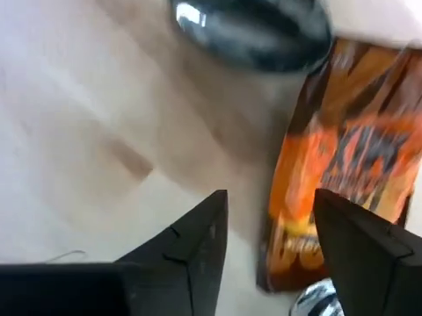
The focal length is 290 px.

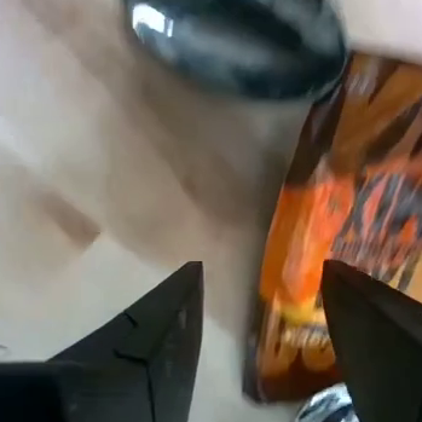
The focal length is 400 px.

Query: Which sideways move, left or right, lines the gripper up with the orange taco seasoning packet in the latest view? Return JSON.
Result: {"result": "right"}
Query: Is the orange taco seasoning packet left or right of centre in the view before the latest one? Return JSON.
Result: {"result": "right"}
